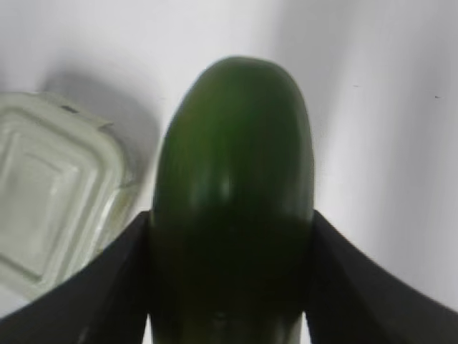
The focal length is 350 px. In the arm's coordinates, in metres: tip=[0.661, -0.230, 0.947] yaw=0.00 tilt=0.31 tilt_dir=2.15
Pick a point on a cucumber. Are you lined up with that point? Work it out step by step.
Cucumber: pixel (232, 194)
Going straight down, the gripper lands at: (227, 232)
Error right in the image ≈ 0.006 m
Error up in the image ≈ 0.023 m
Image right, in the arm's axes = (cos(yaw), sin(yaw)) = (cos(0.00), sin(0.00)) = (1.000, 0.000)
Image up, in the arm's axes = (-sin(yaw), cos(yaw)) = (0.000, 1.000)
Move = error right * image right + error up * image up = 0.006 * (1.000, 0.000) + 0.023 * (0.000, 1.000) = (0.006, 0.023) m
New position = tip + move = (0.661, -0.230) + (0.006, 0.023) = (0.667, -0.207) m
Length of the move = sqrt(0.006^2 + 0.023^2) = 0.024 m
Lined up (within 0.02 m)? 0.024 >= 0.02, so no
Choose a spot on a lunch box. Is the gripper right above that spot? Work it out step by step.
Lunch box: pixel (54, 194)
Going straight down, the gripper lands at: (227, 232)
Error right in the image ≈ -0.130 m
Error up in the image ≈ -0.017 m (measured parallel to the ground, though from here the point appears above the landing spot)
Image right, in the arm's axes = (cos(yaw), sin(yaw)) = (cos(0.00), sin(0.00)) = (1.000, 0.000)
Image up, in the arm's axes = (-sin(yaw), cos(yaw)) = (0.000, 1.000)
Move = error right * image right + error up * image up = -0.130 * (1.000, 0.000) + (-0.017) * (0.000, 1.000) = (-0.130, -0.017) m
New position = tip + move = (0.661, -0.230) + (-0.130, -0.017) = (0.531, -0.247) m
Length of the move = sqrt((-0.130)^2 + (-0.017)^2) = 0.131 m
Lined up (within 0.02 m)? 0.131 >= 0.02, so no
